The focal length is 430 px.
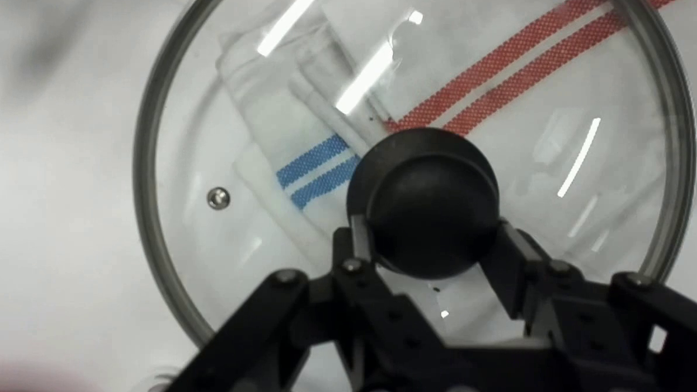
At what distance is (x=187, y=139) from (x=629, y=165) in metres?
0.236

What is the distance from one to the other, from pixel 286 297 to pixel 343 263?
0.078 ft

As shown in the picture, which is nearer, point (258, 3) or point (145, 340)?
point (258, 3)

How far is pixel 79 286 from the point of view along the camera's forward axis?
0.828 ft

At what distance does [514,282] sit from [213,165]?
0.174 meters

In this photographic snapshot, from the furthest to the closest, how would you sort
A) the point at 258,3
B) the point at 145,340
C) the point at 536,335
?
1. the point at 145,340
2. the point at 258,3
3. the point at 536,335

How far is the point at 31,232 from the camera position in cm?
25.0

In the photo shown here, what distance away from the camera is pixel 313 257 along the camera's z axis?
0.799ft

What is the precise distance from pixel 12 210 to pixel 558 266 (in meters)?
0.285

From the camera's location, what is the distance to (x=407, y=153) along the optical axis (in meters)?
0.164

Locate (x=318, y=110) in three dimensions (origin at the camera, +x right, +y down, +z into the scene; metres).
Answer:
(-0.015, -0.044, 0.223)

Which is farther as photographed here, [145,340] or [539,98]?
[145,340]

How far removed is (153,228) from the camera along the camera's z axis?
0.632 feet

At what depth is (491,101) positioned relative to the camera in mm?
211

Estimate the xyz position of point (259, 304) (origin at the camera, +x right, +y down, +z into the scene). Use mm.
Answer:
(-22, 27, 108)

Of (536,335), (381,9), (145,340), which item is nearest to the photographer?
(536,335)

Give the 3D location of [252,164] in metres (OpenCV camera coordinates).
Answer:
(-0.054, -0.017, 0.242)

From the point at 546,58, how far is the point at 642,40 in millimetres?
41

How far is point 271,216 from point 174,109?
81mm

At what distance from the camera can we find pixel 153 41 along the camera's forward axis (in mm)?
240

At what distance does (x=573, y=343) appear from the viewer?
0.090 metres

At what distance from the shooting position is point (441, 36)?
206mm

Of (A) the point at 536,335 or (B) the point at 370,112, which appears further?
(B) the point at 370,112
